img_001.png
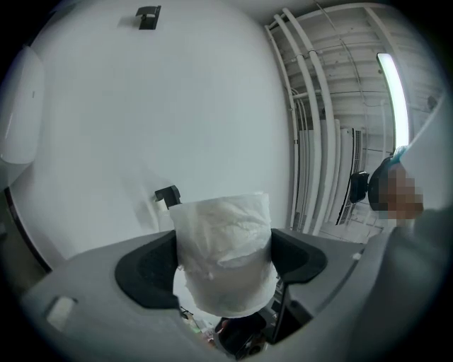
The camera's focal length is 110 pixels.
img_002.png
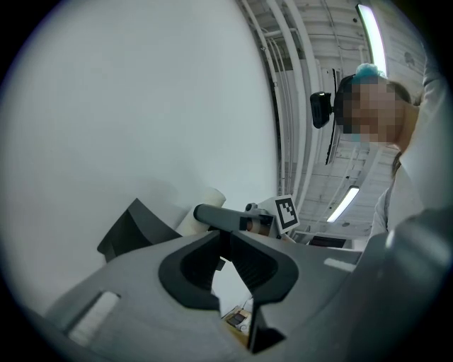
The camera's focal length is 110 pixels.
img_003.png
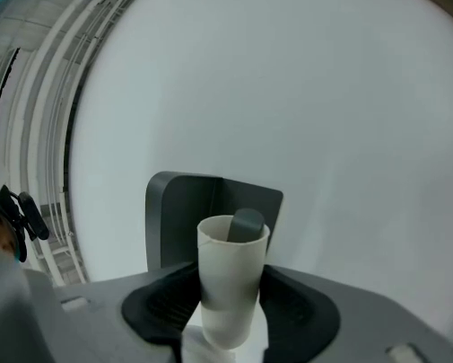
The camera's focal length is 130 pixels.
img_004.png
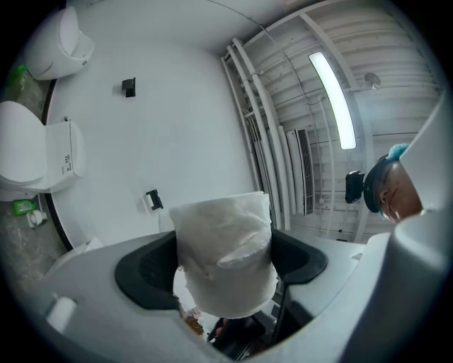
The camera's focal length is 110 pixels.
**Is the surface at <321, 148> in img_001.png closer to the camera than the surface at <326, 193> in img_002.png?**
Yes

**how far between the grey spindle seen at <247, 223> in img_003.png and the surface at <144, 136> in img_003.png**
29.6 cm

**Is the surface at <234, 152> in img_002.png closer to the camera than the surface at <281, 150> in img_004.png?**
Yes

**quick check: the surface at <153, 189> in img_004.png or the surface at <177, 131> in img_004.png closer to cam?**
The surface at <153, 189> in img_004.png

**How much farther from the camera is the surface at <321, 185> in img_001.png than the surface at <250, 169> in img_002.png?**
62.3 cm

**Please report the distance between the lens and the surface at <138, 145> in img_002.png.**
13.3 cm

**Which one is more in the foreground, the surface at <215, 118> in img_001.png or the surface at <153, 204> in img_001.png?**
The surface at <153, 204> in img_001.png

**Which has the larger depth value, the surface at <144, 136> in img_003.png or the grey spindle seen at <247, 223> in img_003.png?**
The surface at <144, 136> in img_003.png

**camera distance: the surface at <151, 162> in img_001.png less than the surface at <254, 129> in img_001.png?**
Yes

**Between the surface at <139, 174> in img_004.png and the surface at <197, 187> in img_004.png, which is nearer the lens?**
The surface at <139, 174> in img_004.png

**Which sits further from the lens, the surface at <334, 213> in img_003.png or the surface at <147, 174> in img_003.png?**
The surface at <147, 174> in img_003.png

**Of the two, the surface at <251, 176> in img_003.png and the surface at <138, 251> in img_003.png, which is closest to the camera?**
The surface at <251, 176> in img_003.png

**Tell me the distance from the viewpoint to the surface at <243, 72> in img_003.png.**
18.3 cm

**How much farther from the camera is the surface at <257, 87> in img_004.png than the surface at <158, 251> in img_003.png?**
117.6 cm

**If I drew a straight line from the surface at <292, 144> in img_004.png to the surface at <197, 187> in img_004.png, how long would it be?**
144.3 cm

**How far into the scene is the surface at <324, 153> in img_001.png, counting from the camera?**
104.9 cm

